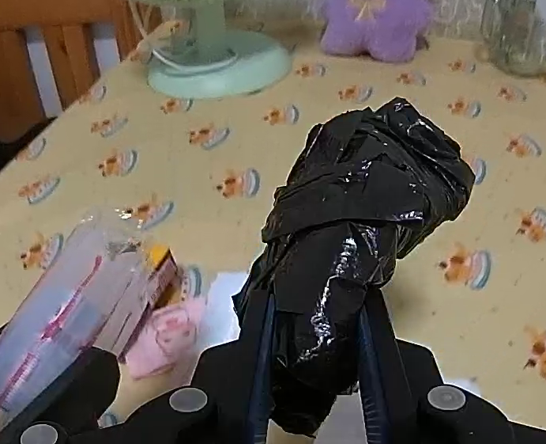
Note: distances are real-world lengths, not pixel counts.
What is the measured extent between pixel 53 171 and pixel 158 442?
15.88 inches

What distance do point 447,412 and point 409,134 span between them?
98 millimetres

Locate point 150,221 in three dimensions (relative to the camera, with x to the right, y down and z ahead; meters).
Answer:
(-0.093, 0.000, 0.361)

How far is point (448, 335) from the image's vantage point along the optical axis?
266 mm

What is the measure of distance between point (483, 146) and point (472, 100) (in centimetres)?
9.3

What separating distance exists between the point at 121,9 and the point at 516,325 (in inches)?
27.51

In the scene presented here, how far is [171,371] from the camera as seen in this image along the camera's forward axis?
259mm

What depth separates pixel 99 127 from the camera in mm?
478

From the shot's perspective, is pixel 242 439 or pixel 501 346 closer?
pixel 242 439

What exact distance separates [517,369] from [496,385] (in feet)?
0.060

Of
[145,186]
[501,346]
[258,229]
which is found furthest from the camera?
[145,186]

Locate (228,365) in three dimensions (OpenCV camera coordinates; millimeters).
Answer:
(-9, 29, 96)

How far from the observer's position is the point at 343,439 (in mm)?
206

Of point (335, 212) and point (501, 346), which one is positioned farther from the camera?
point (501, 346)

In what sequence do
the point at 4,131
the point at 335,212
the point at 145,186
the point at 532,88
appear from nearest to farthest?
1. the point at 335,212
2. the point at 145,186
3. the point at 532,88
4. the point at 4,131

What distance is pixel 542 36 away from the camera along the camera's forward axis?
486 millimetres

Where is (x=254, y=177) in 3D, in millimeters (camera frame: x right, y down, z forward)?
(-16, -36, 396)

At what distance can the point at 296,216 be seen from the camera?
13.2 centimetres

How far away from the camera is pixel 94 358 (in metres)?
0.122

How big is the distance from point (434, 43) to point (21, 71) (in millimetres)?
748

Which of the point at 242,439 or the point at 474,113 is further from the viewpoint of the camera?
the point at 474,113

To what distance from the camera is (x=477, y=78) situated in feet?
1.720

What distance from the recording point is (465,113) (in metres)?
0.459
